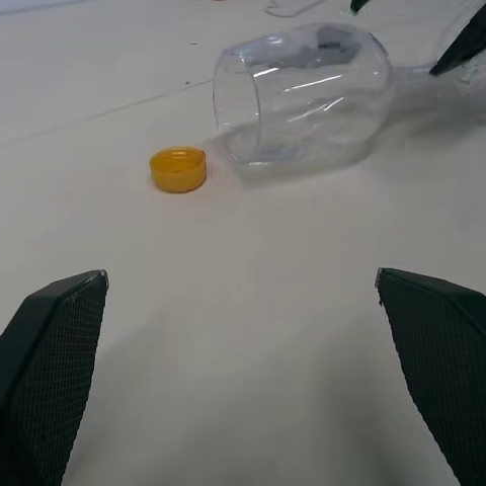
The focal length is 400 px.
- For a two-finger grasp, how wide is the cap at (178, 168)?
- Approximately 2.9 cm.
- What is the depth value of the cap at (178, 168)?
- Approximately 22.2 cm.
